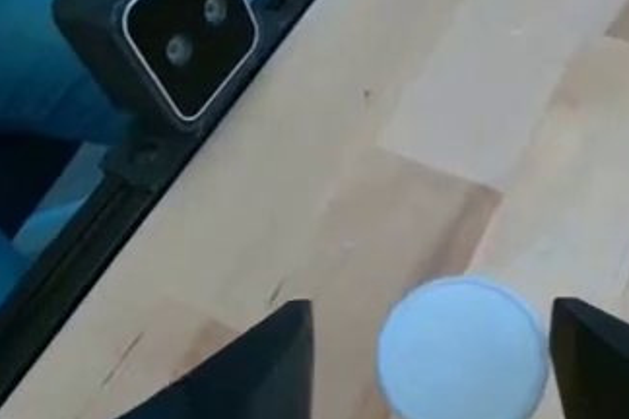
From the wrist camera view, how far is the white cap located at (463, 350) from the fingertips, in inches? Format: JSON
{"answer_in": 0.5}
